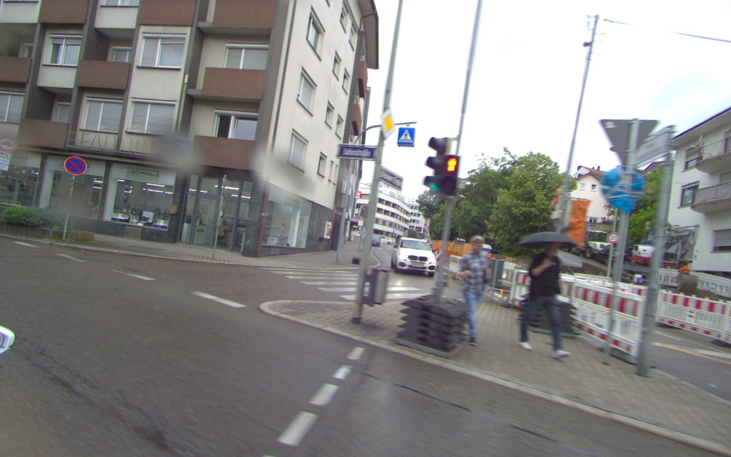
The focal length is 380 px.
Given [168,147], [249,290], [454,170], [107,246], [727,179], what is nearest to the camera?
[454,170]

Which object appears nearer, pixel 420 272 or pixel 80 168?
pixel 80 168

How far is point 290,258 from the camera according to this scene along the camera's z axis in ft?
58.5

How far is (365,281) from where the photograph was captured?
21.0 feet

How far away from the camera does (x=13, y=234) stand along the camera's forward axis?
13.1m

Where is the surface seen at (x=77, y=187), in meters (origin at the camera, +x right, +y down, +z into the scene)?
(-18.73, -3.19, 24.31)

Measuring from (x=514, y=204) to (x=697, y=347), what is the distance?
24.3 metres

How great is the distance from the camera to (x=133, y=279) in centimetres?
813

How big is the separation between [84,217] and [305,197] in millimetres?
10579

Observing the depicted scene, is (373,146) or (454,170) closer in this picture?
(454,170)

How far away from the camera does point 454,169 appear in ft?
17.6

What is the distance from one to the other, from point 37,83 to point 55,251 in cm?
1307

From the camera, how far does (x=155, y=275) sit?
9010 millimetres

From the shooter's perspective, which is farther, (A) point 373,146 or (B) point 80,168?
(B) point 80,168

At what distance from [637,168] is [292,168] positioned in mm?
14811

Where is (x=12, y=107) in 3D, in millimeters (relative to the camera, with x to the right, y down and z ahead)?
(-18083, -6425, 19144)

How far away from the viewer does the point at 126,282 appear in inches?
299

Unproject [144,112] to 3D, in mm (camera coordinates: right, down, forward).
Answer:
(-10066, -5495, 16984)

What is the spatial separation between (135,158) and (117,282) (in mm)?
11730

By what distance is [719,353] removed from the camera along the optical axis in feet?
26.9

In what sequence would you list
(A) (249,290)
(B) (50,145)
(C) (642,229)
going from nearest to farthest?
(A) (249,290) < (B) (50,145) < (C) (642,229)

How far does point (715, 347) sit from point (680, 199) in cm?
2604

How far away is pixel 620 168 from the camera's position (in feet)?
19.4
